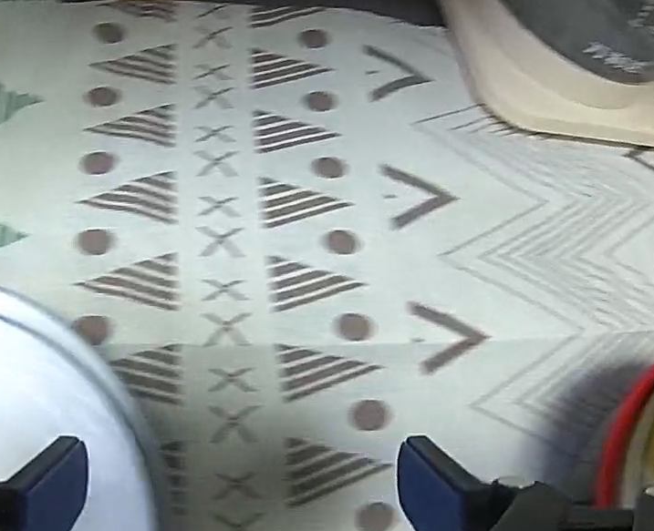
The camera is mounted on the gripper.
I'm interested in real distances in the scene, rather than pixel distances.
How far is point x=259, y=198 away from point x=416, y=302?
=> 9.5 cm
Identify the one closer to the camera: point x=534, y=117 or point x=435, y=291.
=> Point x=435, y=291
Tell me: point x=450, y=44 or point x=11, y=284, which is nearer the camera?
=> Point x=11, y=284
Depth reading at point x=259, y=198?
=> 34.3 cm
